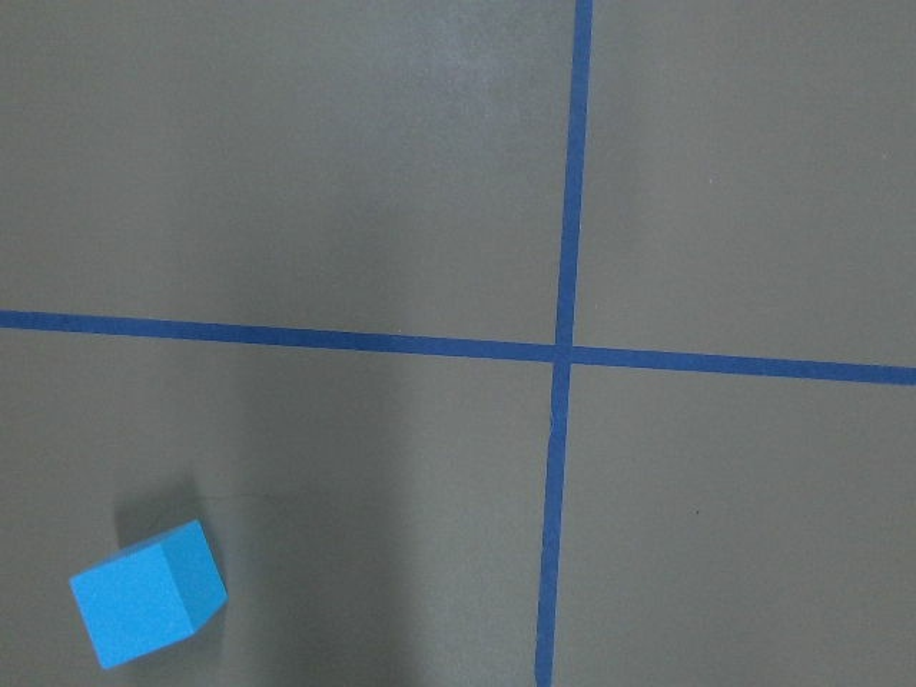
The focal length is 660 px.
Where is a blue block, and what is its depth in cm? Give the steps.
Location: (150, 594)
Edges: (131, 547), (170, 643)
Apparent size = sqrt((170 - 131)^2 + (643 - 547)^2) = 104 px
Actual size ≈ 5.1 cm
Distance from the camera = focal length * actual size / apparent size = 660 * 5.1 / 104 = 32.4 cm
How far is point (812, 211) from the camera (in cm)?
37.8
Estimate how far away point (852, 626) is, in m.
0.38
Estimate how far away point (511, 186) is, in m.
0.38
